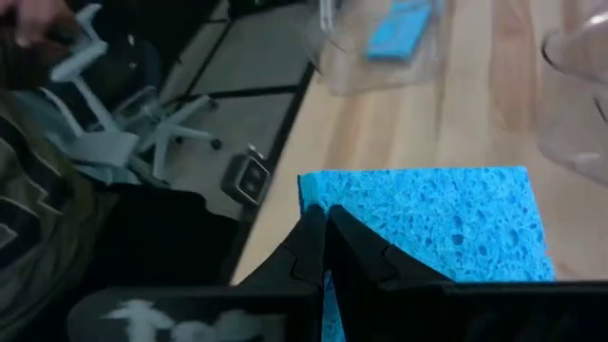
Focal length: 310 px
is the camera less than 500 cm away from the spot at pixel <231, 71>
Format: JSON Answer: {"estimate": true}
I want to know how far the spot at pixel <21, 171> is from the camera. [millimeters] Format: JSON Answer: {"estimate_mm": 552}
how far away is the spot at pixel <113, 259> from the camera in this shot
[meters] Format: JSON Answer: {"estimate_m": 0.634}
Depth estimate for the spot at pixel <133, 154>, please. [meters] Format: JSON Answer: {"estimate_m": 0.733}
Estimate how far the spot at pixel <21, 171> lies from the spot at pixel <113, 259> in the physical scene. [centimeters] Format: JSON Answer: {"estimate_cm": 23.2}
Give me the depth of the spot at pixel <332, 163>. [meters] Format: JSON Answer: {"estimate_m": 0.361}
